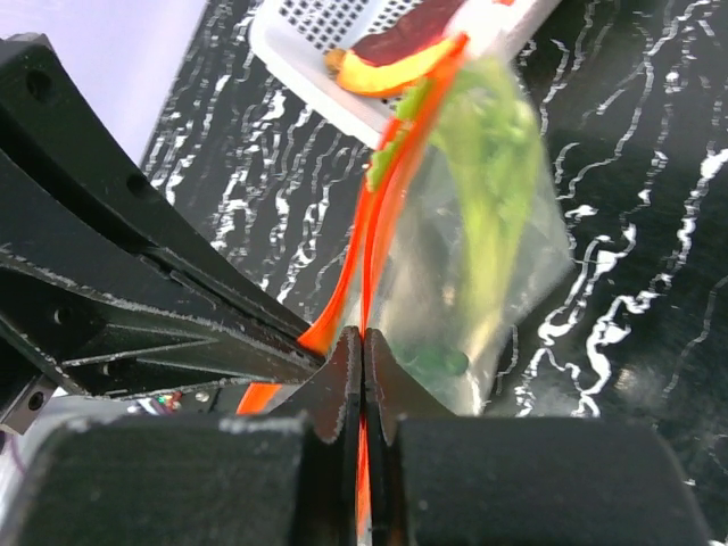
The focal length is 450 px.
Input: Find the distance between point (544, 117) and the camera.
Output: around 16.5 inches
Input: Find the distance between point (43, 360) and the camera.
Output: around 5.2 inches
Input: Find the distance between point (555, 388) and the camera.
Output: around 15.1 inches
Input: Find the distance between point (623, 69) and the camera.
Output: around 15.5 inches
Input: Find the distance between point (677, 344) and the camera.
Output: around 13.6 inches
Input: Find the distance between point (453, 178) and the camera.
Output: around 7.5 inches
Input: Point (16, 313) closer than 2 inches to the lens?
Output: no
